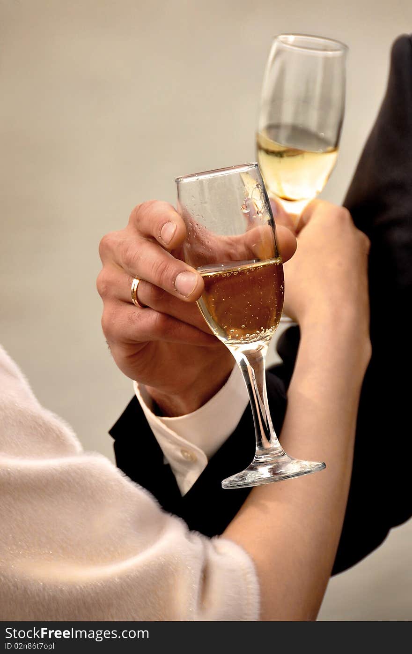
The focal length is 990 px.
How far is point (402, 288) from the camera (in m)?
0.820
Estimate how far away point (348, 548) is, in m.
0.859
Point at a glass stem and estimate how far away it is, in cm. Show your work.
Location: (258, 398)
Endpoints: (246, 347), (270, 456)
Span in the image = sqrt((270 - 246)^2 + (456 - 347)^2) = 112 px
Physical span: about 6.6 cm
Distance from the camera = focal length * physical span / span in the image = 990 * 6.6 / 112 = 58.3 cm
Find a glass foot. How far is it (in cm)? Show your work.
Location: (271, 470)
Endpoints: (222, 482), (324, 463)
Span in the image = sqrt((324 - 222)^2 + (482 - 463)^2) = 104 px
Physical span: about 6.0 cm
Distance from the camera = focal length * physical span / span in the image = 990 * 6.0 / 104 = 57.1 cm
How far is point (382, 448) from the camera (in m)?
0.858
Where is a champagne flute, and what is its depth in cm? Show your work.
Location: (241, 294)
Endpoints: (220, 171), (272, 480)
Span in the image = sqrt((272 - 220)^2 + (480 - 171)^2) = 313 px
Physical span: about 17.8 cm
Distance from the camera = focal length * physical span / span in the image = 990 * 17.8 / 313 = 56.3 cm
